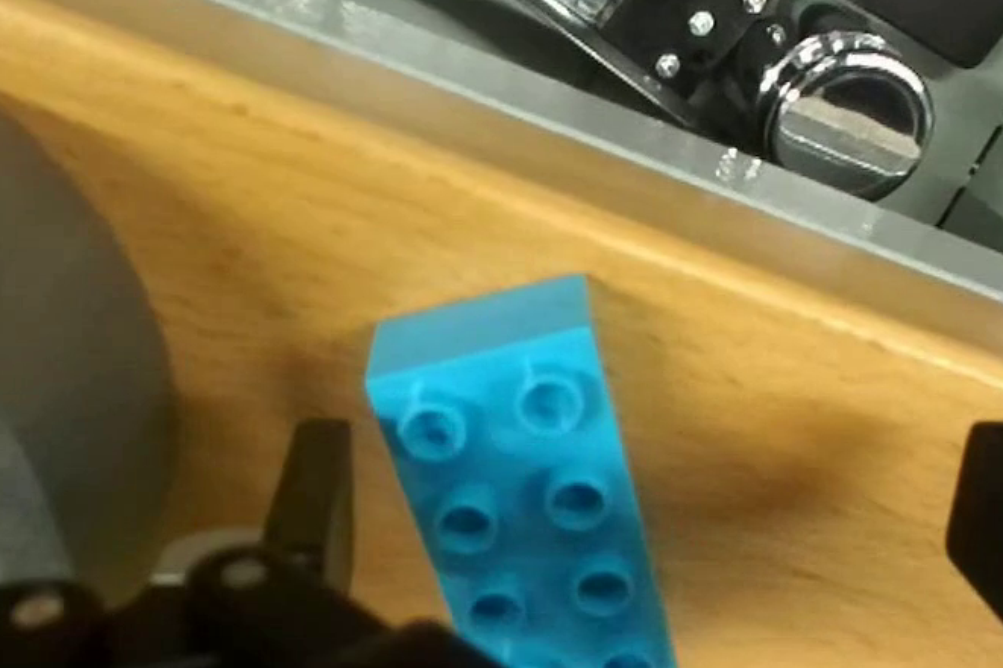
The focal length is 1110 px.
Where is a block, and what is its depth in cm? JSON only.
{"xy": [530, 500], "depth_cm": 15.8}
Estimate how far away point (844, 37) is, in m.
0.252
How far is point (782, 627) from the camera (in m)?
0.194
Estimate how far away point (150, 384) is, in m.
0.165
